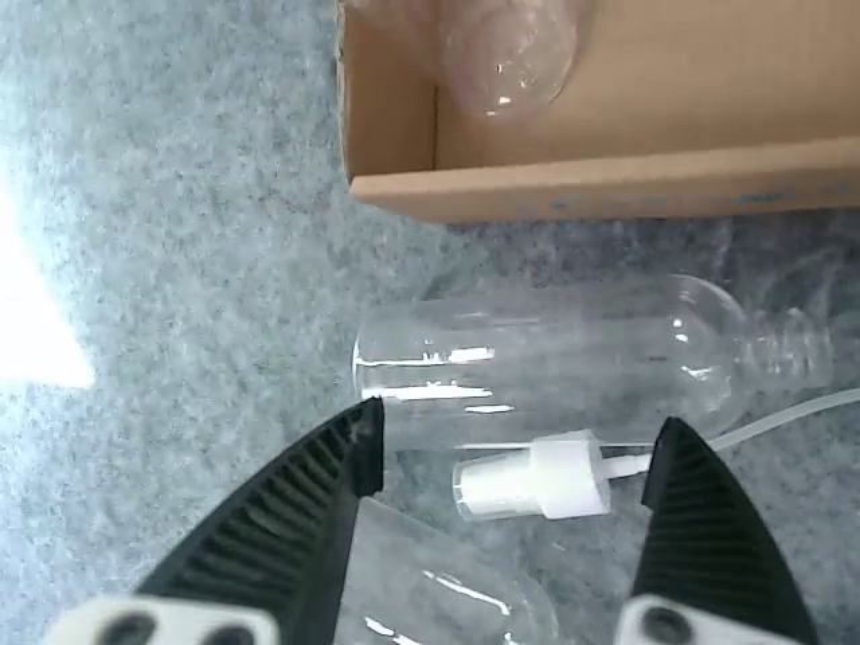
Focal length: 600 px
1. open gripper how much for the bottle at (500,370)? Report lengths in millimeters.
46 mm.
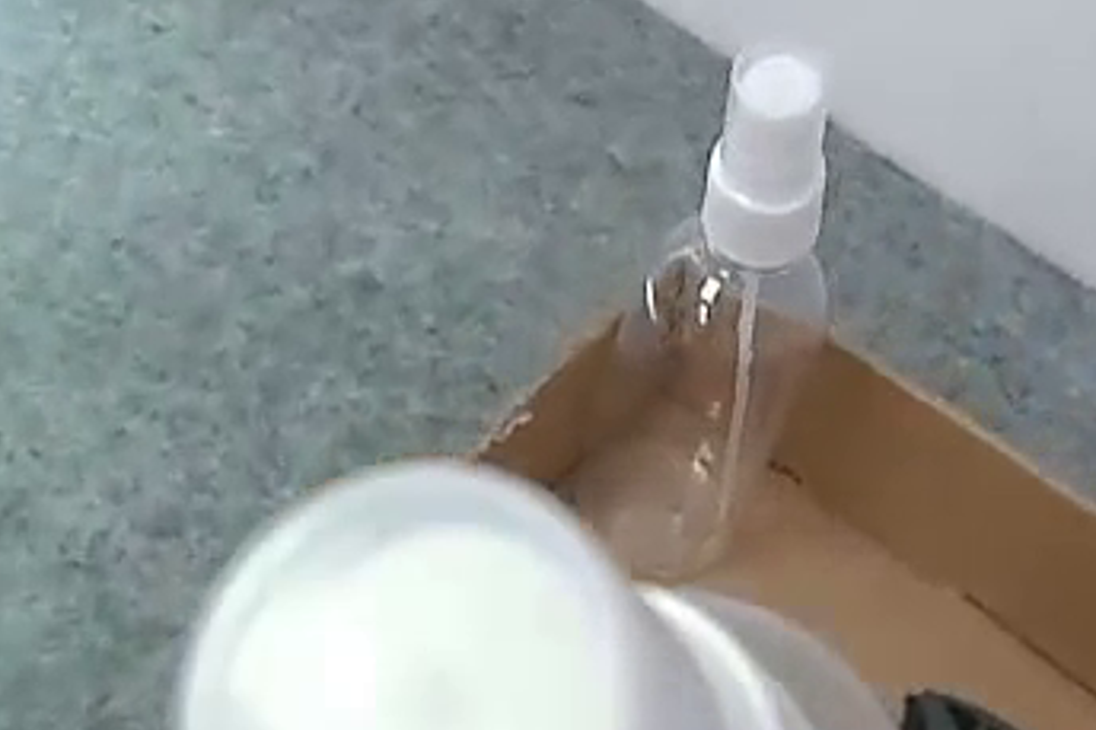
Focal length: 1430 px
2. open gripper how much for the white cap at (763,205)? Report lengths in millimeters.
22 mm.
